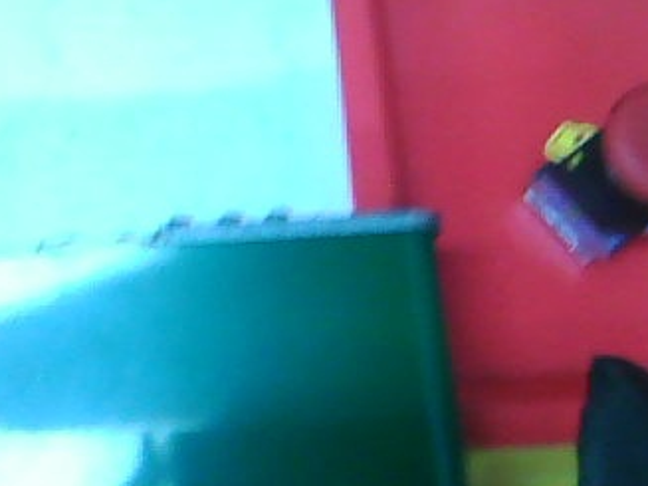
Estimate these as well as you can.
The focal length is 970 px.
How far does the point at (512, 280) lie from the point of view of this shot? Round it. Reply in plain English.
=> Relative to the camera, the point at (512, 280) sits at a depth of 13in.
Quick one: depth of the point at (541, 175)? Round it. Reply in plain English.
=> The distance from the camera to the point at (541, 175) is 13in.
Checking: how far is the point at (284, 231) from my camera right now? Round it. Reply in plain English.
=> The point at (284, 231) appears at a camera distance of 11in.
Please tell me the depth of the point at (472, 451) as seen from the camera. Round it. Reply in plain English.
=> The range from the camera to the point at (472, 451) is 13in.
